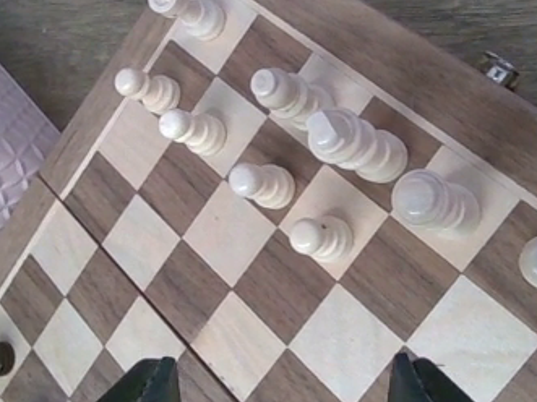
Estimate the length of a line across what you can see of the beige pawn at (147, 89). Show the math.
True size: about 2.8 cm
Opposite edges: (117, 74), (178, 104)
Size in pixels = sqrt((178 - 117)^2 + (104 - 74)^2) = 68 px
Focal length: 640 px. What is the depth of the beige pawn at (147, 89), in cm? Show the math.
Depth = focal length * true size / size in pixels = 640 * 2.8 / 68 = 26.4 cm
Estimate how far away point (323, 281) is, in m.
0.22
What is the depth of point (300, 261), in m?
0.23
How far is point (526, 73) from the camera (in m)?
0.23
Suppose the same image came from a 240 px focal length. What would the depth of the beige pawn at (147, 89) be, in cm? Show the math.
Depth = focal length * true size / size in pixels = 240 * 2.8 / 68 = 9.9 cm
